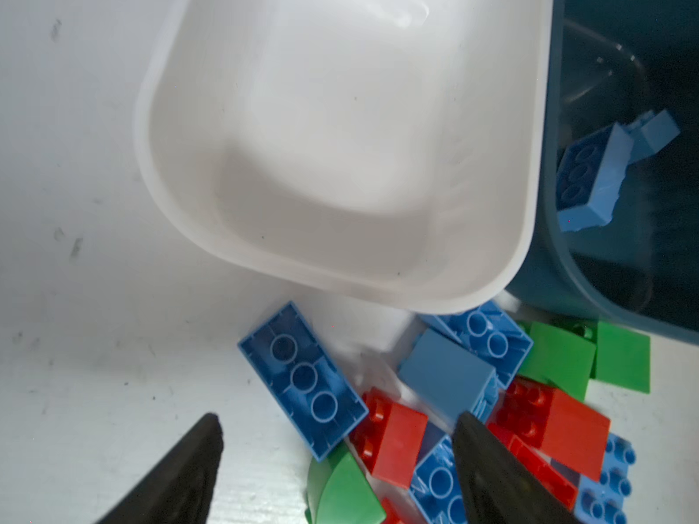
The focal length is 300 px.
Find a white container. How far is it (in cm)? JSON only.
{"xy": [338, 125], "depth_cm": 18.8}
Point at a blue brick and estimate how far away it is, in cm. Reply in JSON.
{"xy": [317, 399], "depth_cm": 14.5}
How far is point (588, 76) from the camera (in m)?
0.239
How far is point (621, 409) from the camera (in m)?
0.203
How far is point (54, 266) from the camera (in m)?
0.147
